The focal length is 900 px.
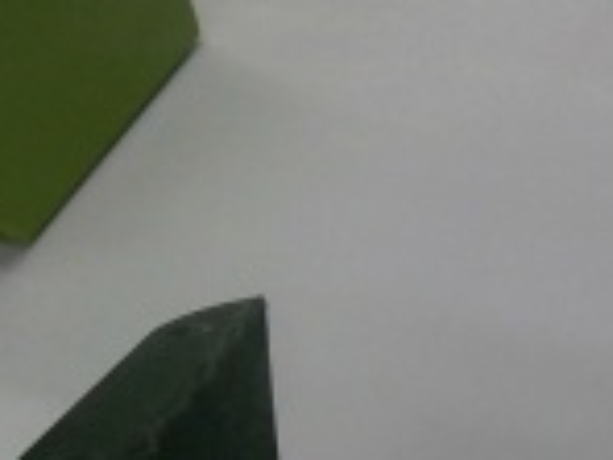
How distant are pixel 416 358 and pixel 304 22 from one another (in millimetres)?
179

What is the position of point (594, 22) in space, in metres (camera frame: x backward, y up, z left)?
(-0.353, 0.084, -0.115)

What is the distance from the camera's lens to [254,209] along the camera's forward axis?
309 mm

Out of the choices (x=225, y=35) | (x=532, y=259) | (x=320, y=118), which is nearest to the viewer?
(x=532, y=259)

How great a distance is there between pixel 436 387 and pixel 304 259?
0.066 m

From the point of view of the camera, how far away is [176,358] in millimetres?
87

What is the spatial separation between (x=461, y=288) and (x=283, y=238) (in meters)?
0.062

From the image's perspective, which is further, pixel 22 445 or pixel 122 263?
pixel 122 263

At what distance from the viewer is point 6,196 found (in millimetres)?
301

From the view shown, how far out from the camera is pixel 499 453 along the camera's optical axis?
0.744ft

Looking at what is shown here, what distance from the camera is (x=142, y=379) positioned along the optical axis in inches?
3.27

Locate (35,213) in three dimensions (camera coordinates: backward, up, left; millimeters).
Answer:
(-313, 4, 82)

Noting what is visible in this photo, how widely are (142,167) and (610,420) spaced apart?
0.187m

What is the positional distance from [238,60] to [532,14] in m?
0.118

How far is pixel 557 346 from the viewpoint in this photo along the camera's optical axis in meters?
0.247

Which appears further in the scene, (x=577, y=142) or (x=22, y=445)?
(x=577, y=142)

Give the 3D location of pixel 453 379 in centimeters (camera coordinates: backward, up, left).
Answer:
(-24.6, -4.1, -4.1)

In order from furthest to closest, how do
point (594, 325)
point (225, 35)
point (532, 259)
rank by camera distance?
point (225, 35) → point (532, 259) → point (594, 325)

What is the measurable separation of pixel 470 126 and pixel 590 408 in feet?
0.411

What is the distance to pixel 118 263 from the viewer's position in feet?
0.994

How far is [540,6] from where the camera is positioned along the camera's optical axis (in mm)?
366

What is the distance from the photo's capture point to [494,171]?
11.87 inches

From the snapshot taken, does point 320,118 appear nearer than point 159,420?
No
